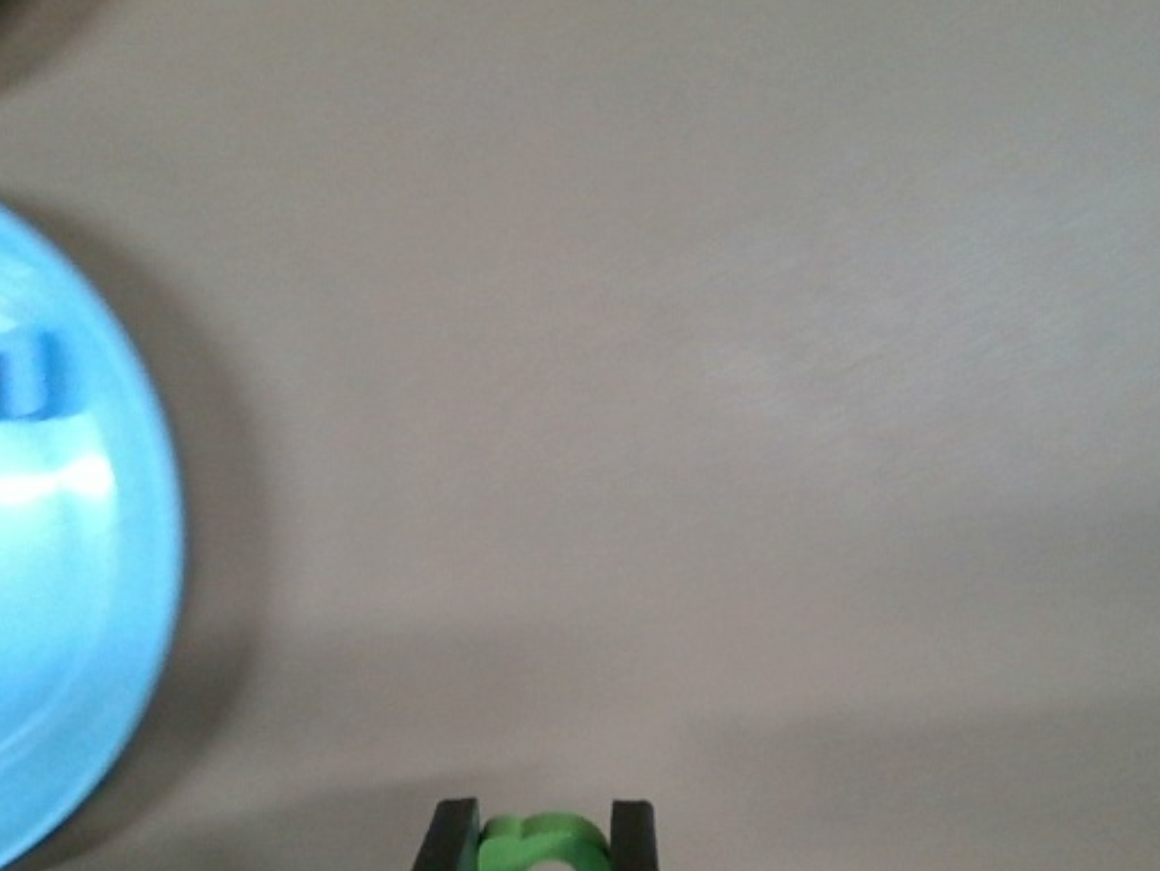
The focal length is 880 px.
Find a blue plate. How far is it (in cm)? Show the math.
Pixel: (26, 494)
Edge pixels: (28, 229), (28, 847)
Size in the image = 847 - 229 = 618 px
Physical size ≈ 15.8 cm
Distance from the camera = focal length * physical size / size in the image = 880 * 15.8 / 618 = 22.5 cm
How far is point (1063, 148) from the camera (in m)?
0.249
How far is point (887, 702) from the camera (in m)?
0.253
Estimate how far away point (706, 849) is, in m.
0.253
